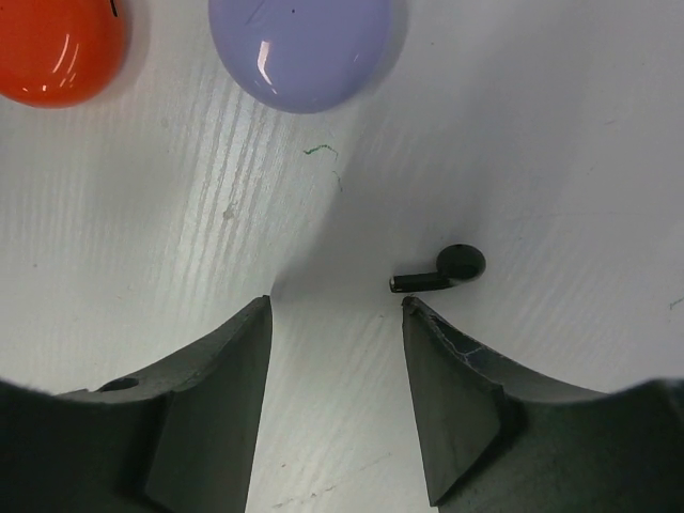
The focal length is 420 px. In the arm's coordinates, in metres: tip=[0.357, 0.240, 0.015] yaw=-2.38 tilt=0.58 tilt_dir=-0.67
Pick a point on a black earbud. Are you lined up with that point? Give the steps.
Black earbud: pixel (462, 262)
Spot straight below the gripper: (338, 299)
Error right in the picture ≈ 0.041 m
Error up in the picture ≈ 0.019 m
Picture right, in the arm's axes = (cos(yaw), sin(yaw)) = (cos(-2.38), sin(-2.38)) = (-0.724, -0.690)
Picture up, in the arm's axes = (-sin(yaw), cos(yaw)) = (0.690, -0.724)
Move = error right × picture right + error up × picture up = 0.041 × (-0.724, -0.690) + 0.019 × (0.690, -0.724) = (-0.017, -0.042) m
New position = tip + move = (0.357, 0.240) + (-0.017, -0.042) = (0.340, 0.198) m
Length of the move = √((-0.017)² + (-0.042)²) = 0.045 m
Lined up (within 0.02 m)? 0.045 ≥ 0.02, so no
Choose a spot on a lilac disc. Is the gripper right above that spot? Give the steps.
Lilac disc: pixel (302, 56)
Spot straight below the gripper: (338, 299)
Error right in the picture ≈ -0.008 m
Error up in the picture ≈ 0.079 m
Picture right, in the arm's axes = (cos(yaw), sin(yaw)) = (cos(-2.38), sin(-2.38)) = (-0.724, -0.690)
Picture up, in the arm's axes = (-sin(yaw), cos(yaw)) = (0.690, -0.724)
Move = error right × picture right + error up × picture up = -0.008 × (-0.724, -0.690) + 0.079 × (0.690, -0.724) = (0.060, -0.052) m
New position = tip + move = (0.357, 0.240) + (0.060, -0.052) = (0.417, 0.188) m
Length of the move = √(0.060² + (-0.052)²) = 0.079 m
Lined up (within 0.02 m)? 0.079 ≥ 0.02, so no
